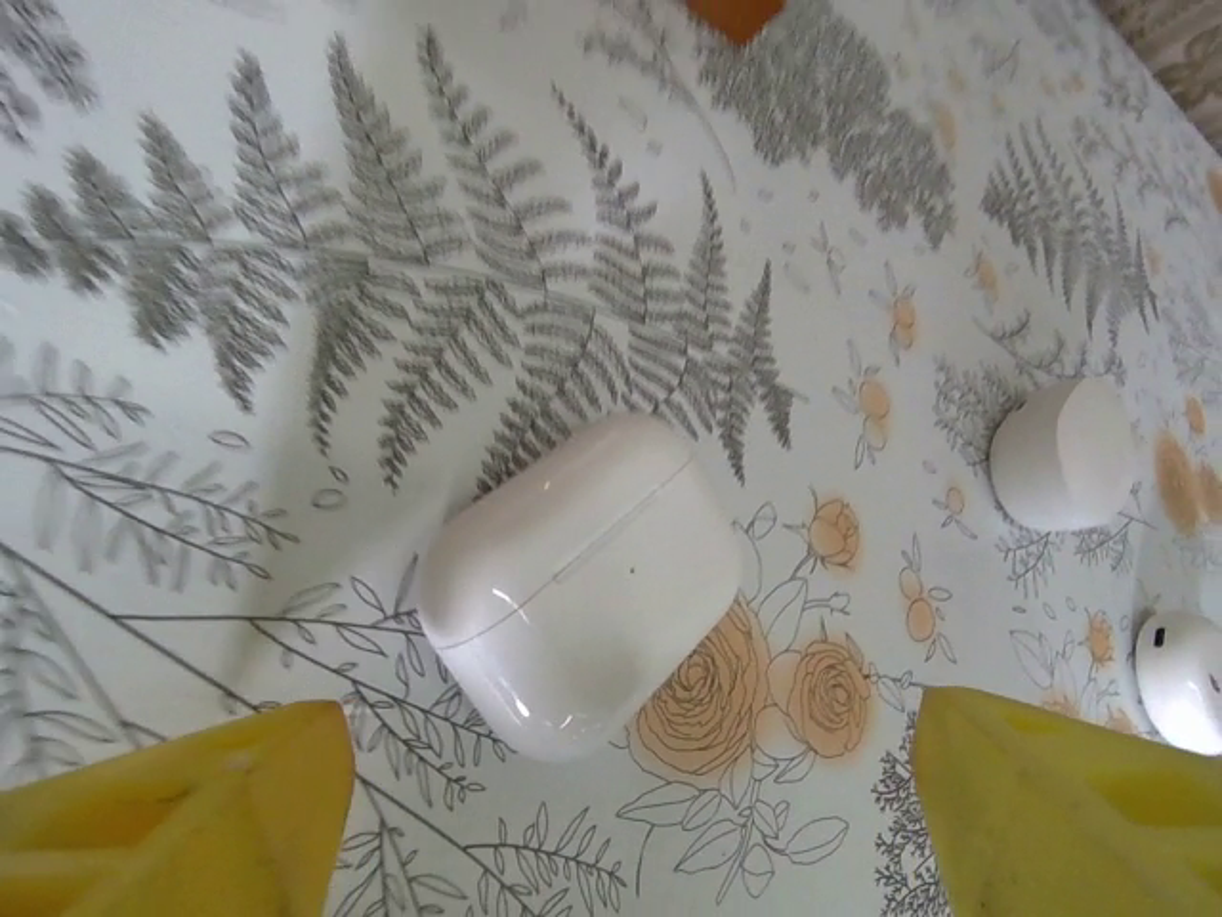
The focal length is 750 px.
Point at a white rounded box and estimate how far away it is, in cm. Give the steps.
Pixel: (581, 585)
Opposite edges: (512, 477), (660, 684)
Size in pixels = √((660 - 512)² + (684 - 477)²) = 254 px
Real size ≈ 4.3 cm
Distance from the camera = focal length × real size / size in pixels = 750 × 4.3 / 254 = 12.7 cm
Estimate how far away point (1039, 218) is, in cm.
30.2
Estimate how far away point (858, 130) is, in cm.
23.4
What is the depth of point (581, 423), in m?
0.150
